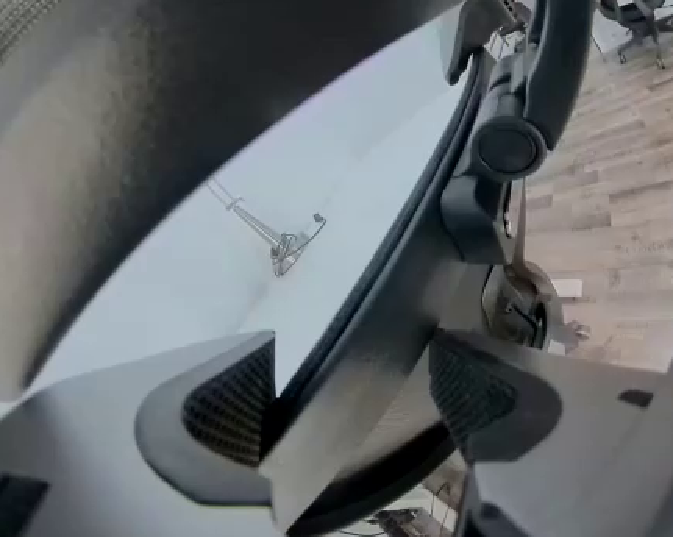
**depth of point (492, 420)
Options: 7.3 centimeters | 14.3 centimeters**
7.3 centimeters

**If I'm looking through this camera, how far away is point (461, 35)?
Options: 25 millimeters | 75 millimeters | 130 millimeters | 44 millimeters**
130 millimeters

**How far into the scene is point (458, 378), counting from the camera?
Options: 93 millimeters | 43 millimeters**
93 millimeters

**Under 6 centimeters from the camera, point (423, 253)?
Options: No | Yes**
No

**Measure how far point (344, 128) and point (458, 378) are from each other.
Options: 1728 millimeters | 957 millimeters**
957 millimeters

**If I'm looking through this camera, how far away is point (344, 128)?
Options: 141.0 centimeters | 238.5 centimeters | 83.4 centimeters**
83.4 centimeters

